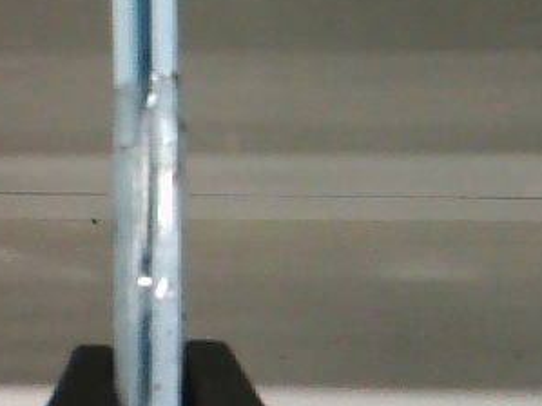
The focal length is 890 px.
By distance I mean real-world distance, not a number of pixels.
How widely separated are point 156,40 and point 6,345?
1.236ft

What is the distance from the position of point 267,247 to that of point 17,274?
0.143 m

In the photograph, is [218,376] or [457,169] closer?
[218,376]

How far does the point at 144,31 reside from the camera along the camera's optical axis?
11.6 centimetres

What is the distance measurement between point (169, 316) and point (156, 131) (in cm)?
2.4

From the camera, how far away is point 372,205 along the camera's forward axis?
53.2 centimetres

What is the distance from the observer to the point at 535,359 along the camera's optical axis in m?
0.481

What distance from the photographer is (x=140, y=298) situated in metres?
0.107

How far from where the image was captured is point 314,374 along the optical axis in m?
0.464

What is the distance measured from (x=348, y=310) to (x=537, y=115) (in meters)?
0.146

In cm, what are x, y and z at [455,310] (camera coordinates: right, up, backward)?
(9.7, -5.7, -49.9)

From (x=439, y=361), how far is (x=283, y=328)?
7.9cm

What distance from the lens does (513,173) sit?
532 millimetres

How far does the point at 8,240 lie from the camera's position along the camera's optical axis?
498mm

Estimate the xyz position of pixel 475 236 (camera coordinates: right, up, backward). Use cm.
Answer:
(11.6, -1.8, -53.7)

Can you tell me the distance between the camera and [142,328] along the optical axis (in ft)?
0.343

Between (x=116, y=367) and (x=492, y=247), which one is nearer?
(x=116, y=367)

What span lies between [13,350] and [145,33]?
0.374 meters

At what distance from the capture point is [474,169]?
0.526 metres

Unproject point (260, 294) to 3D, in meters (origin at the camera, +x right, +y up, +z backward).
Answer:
(-0.006, -0.050, -0.498)
